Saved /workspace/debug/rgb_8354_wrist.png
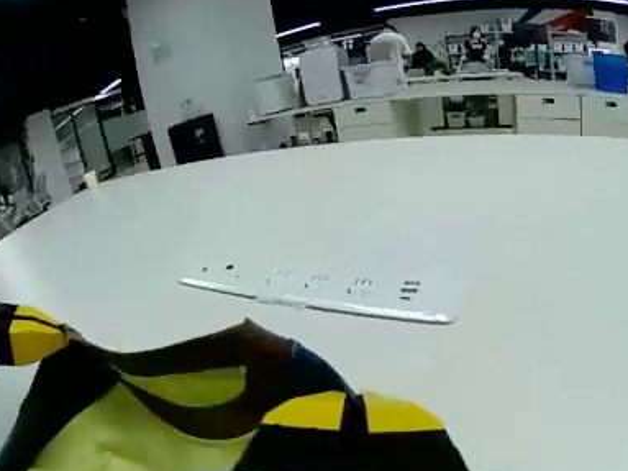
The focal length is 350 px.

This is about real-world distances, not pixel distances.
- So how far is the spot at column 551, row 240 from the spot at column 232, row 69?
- 2.917 meters
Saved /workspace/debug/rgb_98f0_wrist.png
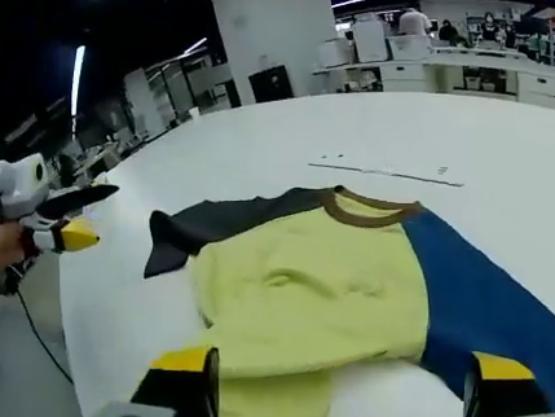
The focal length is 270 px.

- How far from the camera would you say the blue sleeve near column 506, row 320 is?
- Maybe 0.150 meters.
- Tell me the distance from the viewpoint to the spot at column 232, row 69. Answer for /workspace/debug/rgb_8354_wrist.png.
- Somewhere near 2.650 meters.
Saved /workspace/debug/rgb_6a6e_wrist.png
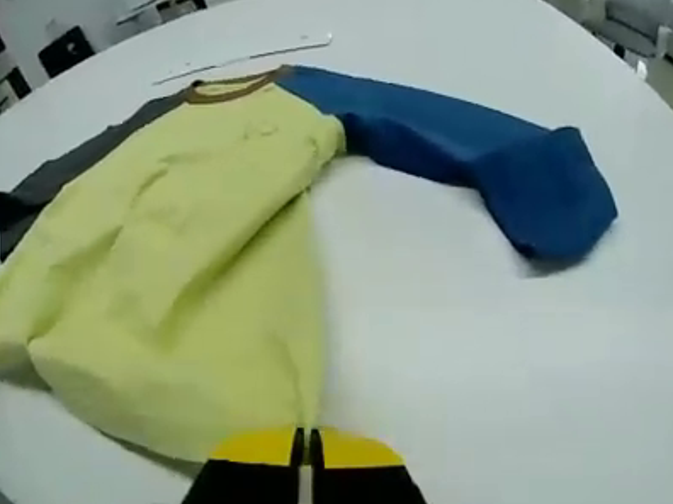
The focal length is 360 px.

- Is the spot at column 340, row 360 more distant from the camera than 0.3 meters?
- No.
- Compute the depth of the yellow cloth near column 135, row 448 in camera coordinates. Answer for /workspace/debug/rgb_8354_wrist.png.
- It's roughly 0.168 meters from the lens.
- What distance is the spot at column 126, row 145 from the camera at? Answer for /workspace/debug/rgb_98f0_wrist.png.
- Looks like 5.082 meters.
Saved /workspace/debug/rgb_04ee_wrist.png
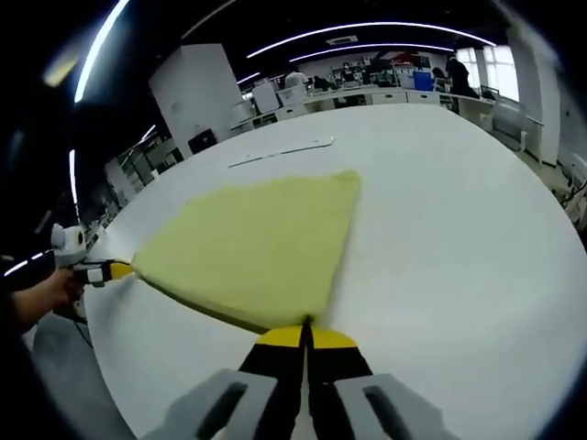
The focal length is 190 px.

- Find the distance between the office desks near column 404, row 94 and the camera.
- The office desks near column 404, row 94 sit about 1.446 meters away.
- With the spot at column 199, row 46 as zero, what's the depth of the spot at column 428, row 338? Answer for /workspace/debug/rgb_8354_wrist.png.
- Depth difference is -2.158 meters.
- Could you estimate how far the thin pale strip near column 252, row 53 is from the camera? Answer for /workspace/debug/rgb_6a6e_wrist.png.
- The thin pale strip near column 252, row 53 sits about 0.464 meters away.
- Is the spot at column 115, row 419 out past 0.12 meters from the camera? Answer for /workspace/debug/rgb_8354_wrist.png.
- Yes.
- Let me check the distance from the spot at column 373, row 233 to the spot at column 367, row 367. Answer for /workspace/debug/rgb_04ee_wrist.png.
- Roughly 0.129 meters.
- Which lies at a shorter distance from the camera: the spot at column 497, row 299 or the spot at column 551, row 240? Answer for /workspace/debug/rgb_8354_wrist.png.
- Going with the spot at column 497, row 299.
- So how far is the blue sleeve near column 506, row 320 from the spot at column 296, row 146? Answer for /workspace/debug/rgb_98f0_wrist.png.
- roughly 0.559 meters
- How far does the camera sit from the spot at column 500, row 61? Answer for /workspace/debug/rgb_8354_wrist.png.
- Roughly 4.371 meters from the viewpoint.
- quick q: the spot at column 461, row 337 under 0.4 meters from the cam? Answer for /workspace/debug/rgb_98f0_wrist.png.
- Yes.
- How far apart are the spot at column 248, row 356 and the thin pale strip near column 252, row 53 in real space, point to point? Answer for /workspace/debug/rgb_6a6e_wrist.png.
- The distance is about 0.470 meters.
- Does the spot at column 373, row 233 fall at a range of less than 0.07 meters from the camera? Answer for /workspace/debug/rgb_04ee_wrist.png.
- No.
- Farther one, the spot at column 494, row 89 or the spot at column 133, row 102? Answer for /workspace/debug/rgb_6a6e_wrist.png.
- The farther one is the spot at column 133, row 102.
